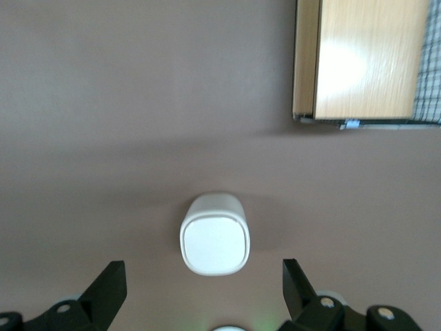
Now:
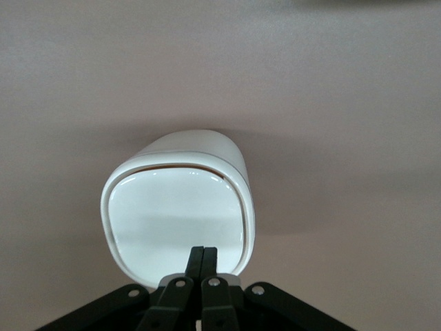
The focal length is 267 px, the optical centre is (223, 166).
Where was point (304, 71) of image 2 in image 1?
[274, 165]
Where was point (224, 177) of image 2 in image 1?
[237, 221]
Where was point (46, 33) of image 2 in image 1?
[143, 143]
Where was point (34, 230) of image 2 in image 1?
[116, 248]
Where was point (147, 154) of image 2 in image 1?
[202, 210]
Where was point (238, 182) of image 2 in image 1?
[244, 223]
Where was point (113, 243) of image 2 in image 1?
[184, 251]
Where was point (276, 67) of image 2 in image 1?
[260, 163]
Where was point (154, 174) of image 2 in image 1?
[207, 219]
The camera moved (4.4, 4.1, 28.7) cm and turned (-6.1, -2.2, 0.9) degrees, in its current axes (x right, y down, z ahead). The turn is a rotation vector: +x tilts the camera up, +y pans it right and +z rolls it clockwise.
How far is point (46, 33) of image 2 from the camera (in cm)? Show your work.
In image 1: (143, 143)
Lens distortion: small
Without the rotation = (143, 143) rotated by (6.1, 2.2, -0.9) degrees = (152, 116)
Disparity in x = 152 − 46 = 106 px
Pixels from centre = 152 − 223 = -71 px
Depth = (focal length × move right − pixels from centre × move ahead) ÷ disparity = (267 × 4.4 − (-71) × 28.7) ÷ 106 = (1174.8 − (-2037.7)) ÷ 106 = 3212.5 ÷ 106 = 30.3 cm
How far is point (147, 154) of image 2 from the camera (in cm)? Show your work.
In image 1: (202, 210)
Lens distortion: small
Without the rotation = (202, 210) rotated by (6.1, 2.2, -0.9) degrees = (213, 181)
Disparity in x = 213 − 147 = 66 px
Pixels from centre = 213 − 223 = -10 px
Depth = (focal length × move right − pixels from centre × move ahead) ÷ disparity = (267 × 4.4 − (-10) × 28.7) ÷ 66 = (1174.8 − (-287)) ÷ 66 = 1461.8 ÷ 66 = 22.1 cm
